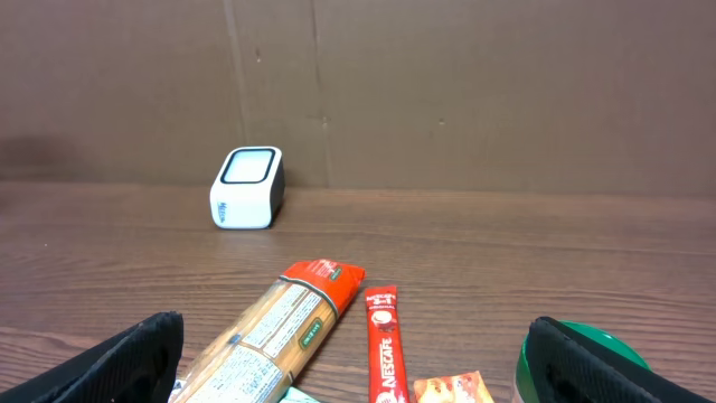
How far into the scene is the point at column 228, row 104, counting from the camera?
About 63.3 cm
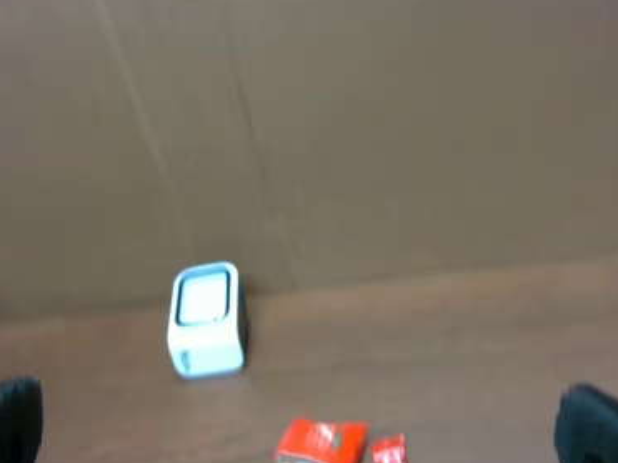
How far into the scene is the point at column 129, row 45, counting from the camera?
About 64.6 cm
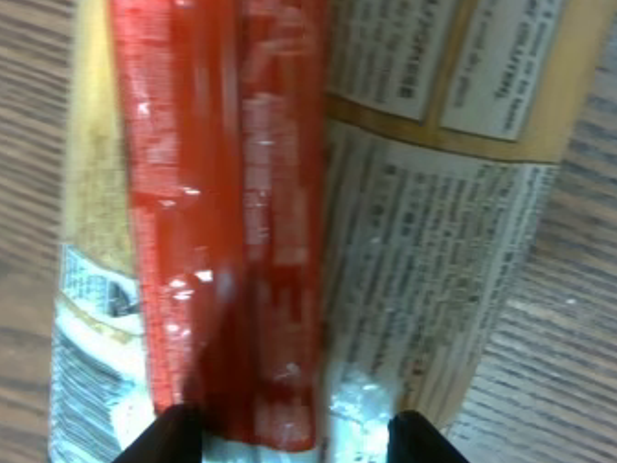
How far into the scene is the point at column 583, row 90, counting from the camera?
About 8.4 cm
